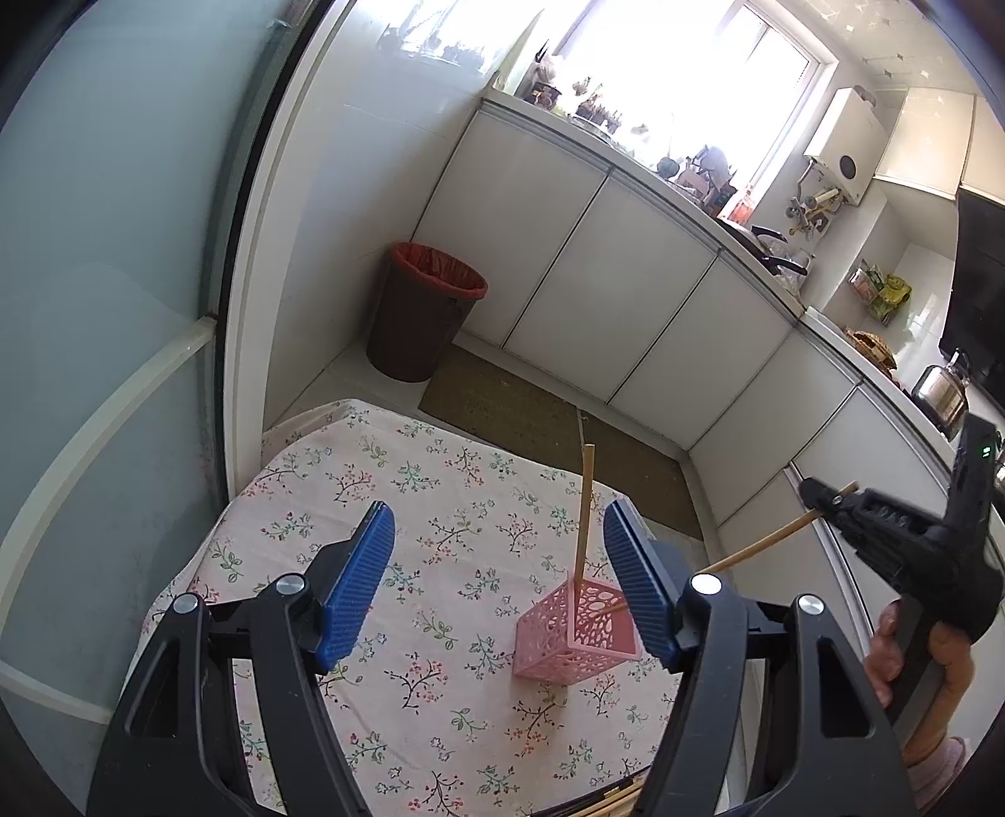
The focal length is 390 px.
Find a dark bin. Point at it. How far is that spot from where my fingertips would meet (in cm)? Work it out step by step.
Where the fingertips would meet: pixel (502, 512), depth ≈ 13.1 cm
Dark bin: pixel (427, 296), depth ≈ 83.4 cm
Ahead = object depth − fingertip depth = 83.4 − 13.1 = 70.3 cm
Right of the fingertips ≈ -17.0 cm
Down from the fingertips ≈ -29.3 cm
Total distance = √(ahead² + right² + down²) = √(70.3² + (-17.0)² + (-29.3)²) = 78.0 cm
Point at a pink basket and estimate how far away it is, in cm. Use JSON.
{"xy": [563, 648], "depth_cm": 26.3}
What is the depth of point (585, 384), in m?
1.260
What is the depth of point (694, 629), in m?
0.063
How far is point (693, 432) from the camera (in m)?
1.314
